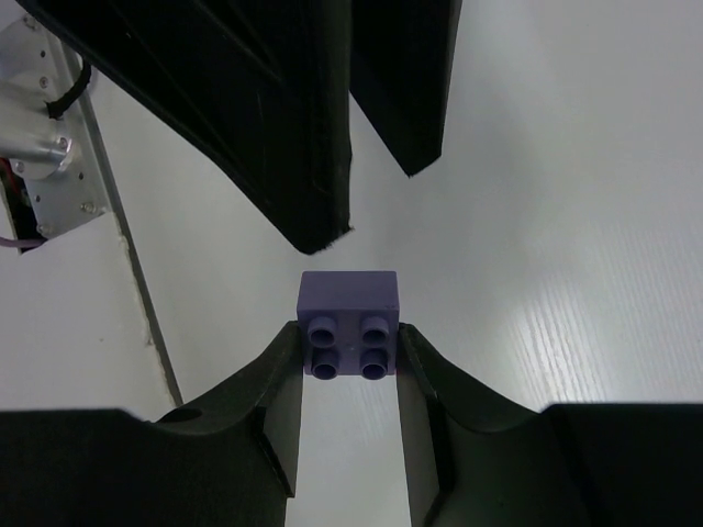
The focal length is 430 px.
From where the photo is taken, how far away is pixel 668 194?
0.264 meters

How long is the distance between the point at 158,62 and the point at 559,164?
26.1 centimetres

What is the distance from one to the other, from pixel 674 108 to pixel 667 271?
0.327 feet

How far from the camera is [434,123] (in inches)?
5.33

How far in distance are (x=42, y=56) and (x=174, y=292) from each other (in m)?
0.249

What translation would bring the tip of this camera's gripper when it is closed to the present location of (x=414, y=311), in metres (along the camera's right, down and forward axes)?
(0.043, 0.010, 0.169)

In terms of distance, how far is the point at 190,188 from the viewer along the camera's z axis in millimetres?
369

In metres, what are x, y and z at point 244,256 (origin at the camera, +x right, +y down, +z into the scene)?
(-0.095, -0.010, 0.358)

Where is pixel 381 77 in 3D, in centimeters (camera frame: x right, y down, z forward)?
(0.7, -6.0, 13.4)

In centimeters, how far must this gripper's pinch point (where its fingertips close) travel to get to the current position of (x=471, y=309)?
17.7

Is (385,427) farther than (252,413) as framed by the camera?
Yes

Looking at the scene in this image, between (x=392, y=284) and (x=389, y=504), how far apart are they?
0.270m

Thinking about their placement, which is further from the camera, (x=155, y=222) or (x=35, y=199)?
(x=35, y=199)

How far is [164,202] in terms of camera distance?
379 millimetres

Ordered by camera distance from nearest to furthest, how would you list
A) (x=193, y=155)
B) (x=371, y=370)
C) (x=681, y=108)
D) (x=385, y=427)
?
(x=371, y=370) → (x=681, y=108) → (x=385, y=427) → (x=193, y=155)

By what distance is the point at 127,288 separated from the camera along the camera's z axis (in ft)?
1.294

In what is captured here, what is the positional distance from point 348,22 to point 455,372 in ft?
0.243

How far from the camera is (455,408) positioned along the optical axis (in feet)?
0.249

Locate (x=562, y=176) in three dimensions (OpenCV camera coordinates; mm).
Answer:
(133, -61, 281)

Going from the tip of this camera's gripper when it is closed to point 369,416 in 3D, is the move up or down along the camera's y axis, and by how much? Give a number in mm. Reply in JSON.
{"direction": "down", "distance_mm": 94}

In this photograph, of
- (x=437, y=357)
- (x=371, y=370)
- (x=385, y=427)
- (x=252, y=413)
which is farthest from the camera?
(x=385, y=427)

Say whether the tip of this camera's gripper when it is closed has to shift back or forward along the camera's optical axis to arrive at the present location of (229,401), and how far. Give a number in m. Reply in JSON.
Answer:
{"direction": "back", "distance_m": 0.067}

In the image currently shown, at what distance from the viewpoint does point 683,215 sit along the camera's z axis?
0.262m

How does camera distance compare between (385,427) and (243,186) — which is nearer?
(243,186)

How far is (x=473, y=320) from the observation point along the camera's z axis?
0.306 meters

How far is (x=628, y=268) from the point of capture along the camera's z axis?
0.898 feet

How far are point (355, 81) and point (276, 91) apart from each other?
68mm
